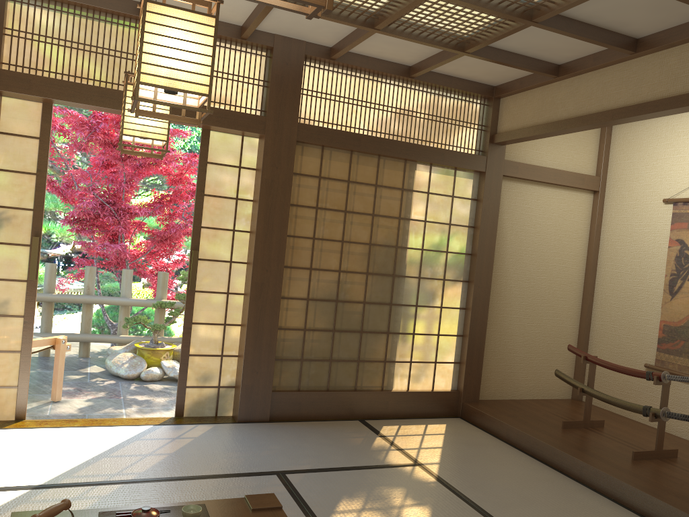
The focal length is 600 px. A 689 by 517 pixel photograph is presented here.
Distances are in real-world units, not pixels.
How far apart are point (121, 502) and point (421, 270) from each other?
3072mm

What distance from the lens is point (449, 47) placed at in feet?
13.8

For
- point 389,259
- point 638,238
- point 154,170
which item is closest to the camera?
point 389,259

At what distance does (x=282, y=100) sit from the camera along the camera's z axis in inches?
181

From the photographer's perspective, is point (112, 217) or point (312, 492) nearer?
point (312, 492)

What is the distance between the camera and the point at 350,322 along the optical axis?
16.5 ft

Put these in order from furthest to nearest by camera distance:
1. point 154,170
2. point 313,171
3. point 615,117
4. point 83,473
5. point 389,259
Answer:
point 154,170 > point 389,259 > point 313,171 > point 615,117 > point 83,473

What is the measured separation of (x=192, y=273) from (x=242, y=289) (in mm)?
430

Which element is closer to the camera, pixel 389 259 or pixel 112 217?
pixel 389 259

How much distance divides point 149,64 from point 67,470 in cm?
264

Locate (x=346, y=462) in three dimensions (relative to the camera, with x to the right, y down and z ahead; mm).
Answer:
(16, 1362, 3993)

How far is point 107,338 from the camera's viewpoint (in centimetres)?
672

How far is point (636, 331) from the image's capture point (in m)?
5.45

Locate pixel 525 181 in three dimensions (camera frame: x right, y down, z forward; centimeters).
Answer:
(170, -73, 562)

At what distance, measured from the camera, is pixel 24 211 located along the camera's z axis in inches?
163

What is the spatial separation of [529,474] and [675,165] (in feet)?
9.90

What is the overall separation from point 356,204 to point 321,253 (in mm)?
507

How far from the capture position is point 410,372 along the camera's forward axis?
5279mm

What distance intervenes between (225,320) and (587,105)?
3192mm

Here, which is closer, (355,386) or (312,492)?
(312,492)

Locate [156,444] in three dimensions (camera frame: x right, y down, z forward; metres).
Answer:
(-1.25, 1.24, 3.97)

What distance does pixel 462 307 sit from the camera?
545cm

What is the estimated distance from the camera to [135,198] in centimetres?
1027
